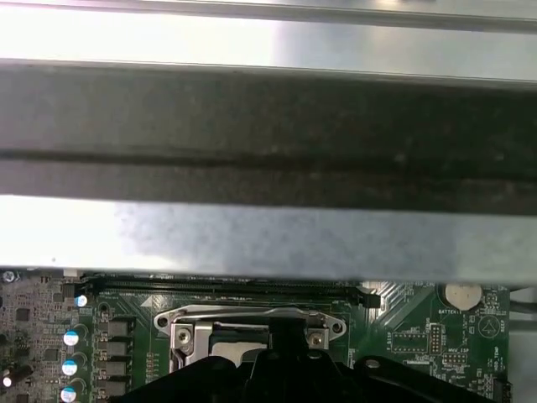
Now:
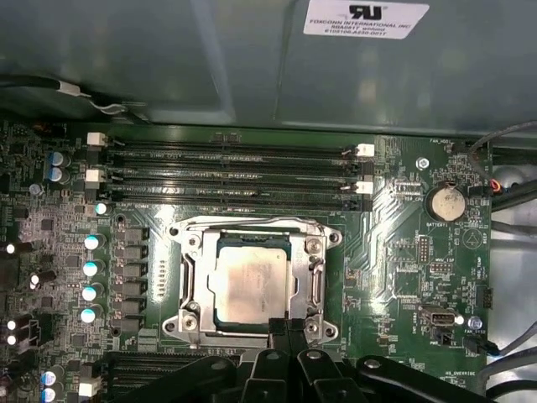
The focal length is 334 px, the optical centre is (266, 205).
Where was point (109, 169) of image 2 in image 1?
hidden
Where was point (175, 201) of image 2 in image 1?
[164, 289]
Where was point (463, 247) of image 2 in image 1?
[479, 336]
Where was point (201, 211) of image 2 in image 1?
[192, 300]
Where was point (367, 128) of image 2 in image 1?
hidden
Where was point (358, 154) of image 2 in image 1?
hidden
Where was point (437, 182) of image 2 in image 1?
hidden
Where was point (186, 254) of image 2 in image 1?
[176, 349]
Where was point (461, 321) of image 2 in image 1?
out of view
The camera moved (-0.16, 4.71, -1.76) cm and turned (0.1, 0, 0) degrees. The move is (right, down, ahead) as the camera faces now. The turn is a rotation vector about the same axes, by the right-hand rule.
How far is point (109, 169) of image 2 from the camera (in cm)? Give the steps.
In image 1: hidden, so can't triangulate
Estimated depth ≈ 18.6 cm
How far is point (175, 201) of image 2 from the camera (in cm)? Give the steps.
In image 1: (164, 289)
Lens distortion: small
With the camera's turn undone = (164, 289) rotated by (-0.1, 0, 0) degrees = (164, 290)
Shift in y = 290 - 201 = 89 px
Pixels from centre = 290 - 205 = 85 px
Depth = (focal length · move down - pixels from centre · move ahead) / shift = (334 · 4.71 - 85 · (-1.76)) / 89 = (1573.14 - (-149.6)) / 89 = 1722.74 / 89 = 19.4 cm
